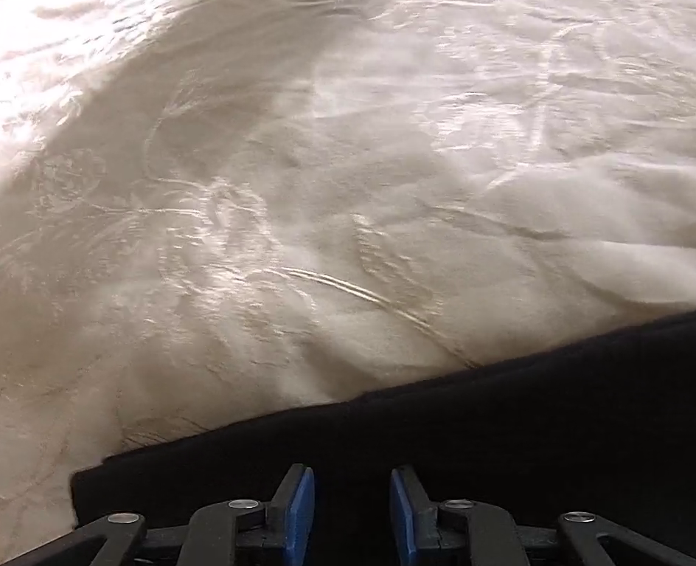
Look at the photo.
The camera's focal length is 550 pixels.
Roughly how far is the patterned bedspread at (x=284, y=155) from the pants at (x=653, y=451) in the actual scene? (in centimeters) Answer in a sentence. The direct distance between the patterned bedspread at (x=284, y=155) and the pants at (x=653, y=451) works out to 20.3 cm.
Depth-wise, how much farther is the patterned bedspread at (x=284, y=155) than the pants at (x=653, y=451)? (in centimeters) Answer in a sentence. From the viewpoint, the patterned bedspread at (x=284, y=155) is farther than the pants at (x=653, y=451) by approximately 9.9 cm.
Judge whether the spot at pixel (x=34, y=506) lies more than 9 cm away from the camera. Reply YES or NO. YES
